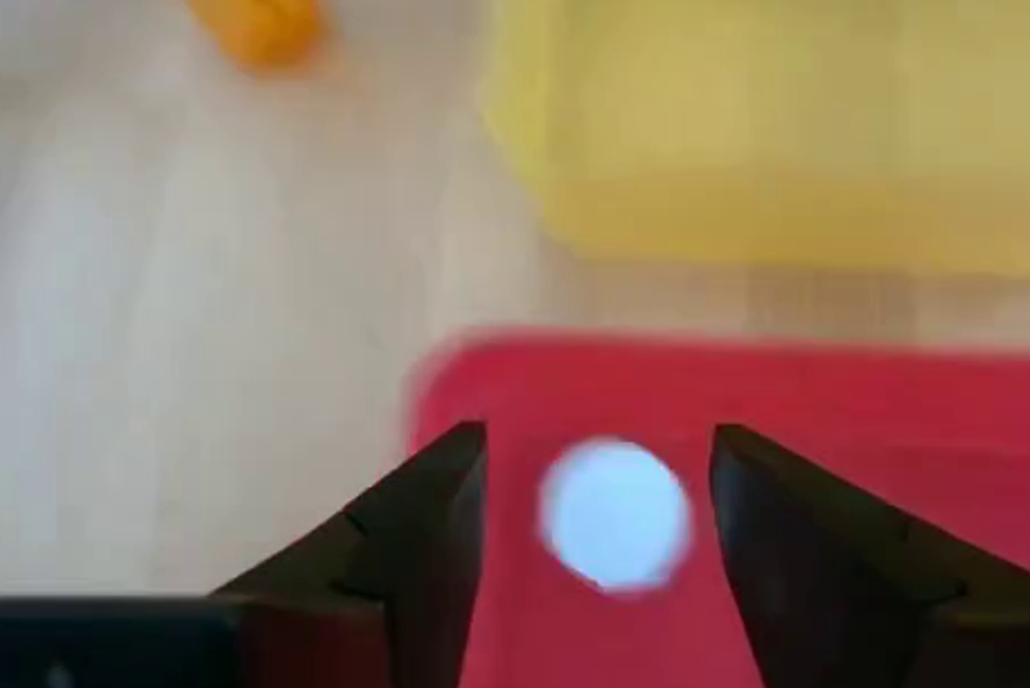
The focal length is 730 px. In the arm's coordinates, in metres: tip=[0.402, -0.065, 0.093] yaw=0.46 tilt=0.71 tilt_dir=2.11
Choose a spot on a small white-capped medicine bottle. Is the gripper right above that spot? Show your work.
Small white-capped medicine bottle: pixel (618, 513)
Spot straight below the gripper: (596, 501)
Error right in the picture ~ 0.004 m
Error up in the picture ~ -0.002 m
Picture right, in the arm's axes = (cos(yaw), sin(yaw)) = (cos(0.46), sin(0.46)) = (0.896, 0.444)
Picture up, in the arm's axes = (-sin(yaw), cos(yaw)) = (-0.444, 0.896)
Move = error right * picture right + error up * picture up = 0.004 * (0.896, 0.444) + (-0.002) * (-0.444, 0.896) = (0.004, 0.000) m
New position = tip + move = (0.402, -0.065) + (0.004, 0.000) = (0.406, -0.065) m
Length of the move = sqrt(0.004**2 + 0.000**2) = 0.004 m
Lined up (within 0.02 m)? 0.004 < 0.02, so yes
